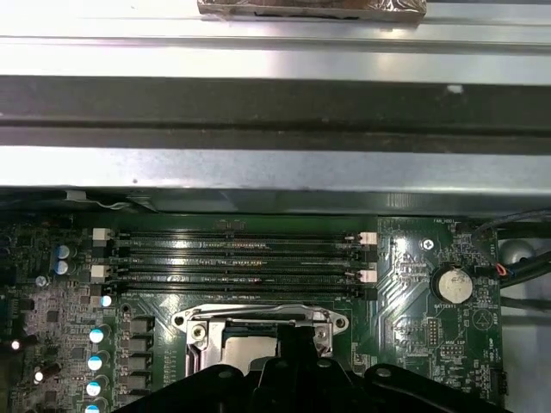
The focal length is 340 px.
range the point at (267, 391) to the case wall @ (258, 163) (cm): 6.7
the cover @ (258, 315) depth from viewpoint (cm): 19.7
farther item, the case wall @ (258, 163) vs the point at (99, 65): point at (99, 65)
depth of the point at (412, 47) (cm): 24.4
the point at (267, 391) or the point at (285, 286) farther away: point at (285, 286)
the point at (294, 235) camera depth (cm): 20.2
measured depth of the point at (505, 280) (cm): 21.3
